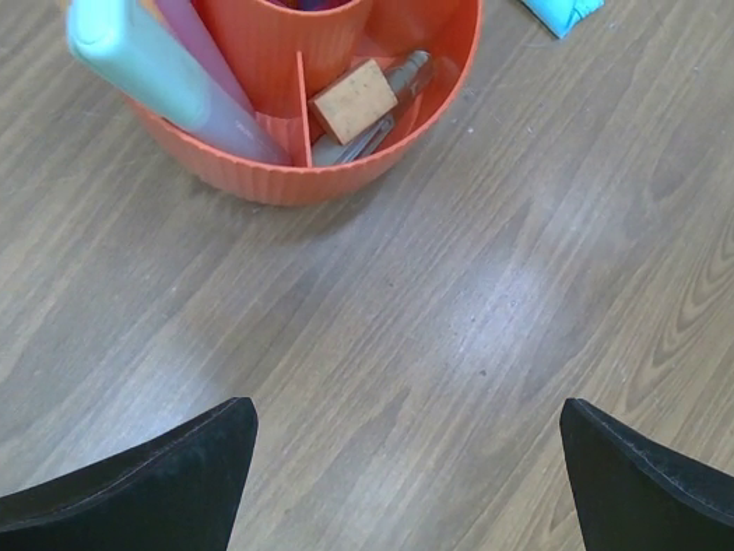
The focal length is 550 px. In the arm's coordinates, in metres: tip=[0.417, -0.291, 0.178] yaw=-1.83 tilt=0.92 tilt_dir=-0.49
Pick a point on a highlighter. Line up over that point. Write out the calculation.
Highlighter: pixel (113, 35)
Spot straight below the gripper: (335, 379)
Gap right in the image ≈ -0.076 m
Gap up in the image ≈ 0.100 m
Image right, in the arm's axes = (cos(yaw), sin(yaw)) = (cos(-1.83), sin(-1.83)) = (-0.256, -0.967)
Image up, in the arm's axes = (-sin(yaw), cos(yaw)) = (0.967, -0.256)
Move = gap right · image right + gap up · image up = -0.076 · (-0.256, -0.967) + 0.100 · (0.967, -0.256) = (0.116, 0.048) m
New position = tip + move = (0.417, -0.291) + (0.116, 0.048) = (0.533, -0.243) m
Length of the move = √(0.116² + 0.048²) = 0.126 m
Lined up already (within 0.02 m)? 0.126 ≥ 0.02, so no
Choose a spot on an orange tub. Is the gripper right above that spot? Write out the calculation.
Orange tub: pixel (284, 55)
Spot straight below the gripper: (335, 379)
Gap right in the image ≈ -0.032 m
Gap up in the image ≈ 0.123 m
Image right, in the arm's axes = (cos(yaw), sin(yaw)) = (cos(-1.83), sin(-1.83)) = (-0.256, -0.967)
Image up, in the arm's axes = (-sin(yaw), cos(yaw)) = (0.967, -0.256)
Move = gap right · image right + gap up · image up = -0.032 · (-0.256, -0.967) + 0.123 · (0.967, -0.256) = (0.127, -0.001) m
New position = tip + move = (0.417, -0.291) + (0.127, -0.001) = (0.544, -0.292) m
Length of the move = √(0.127² + (-0.001)²) = 0.127 m
Lined up (within 0.02 m)? 0.127 ≥ 0.02, so no
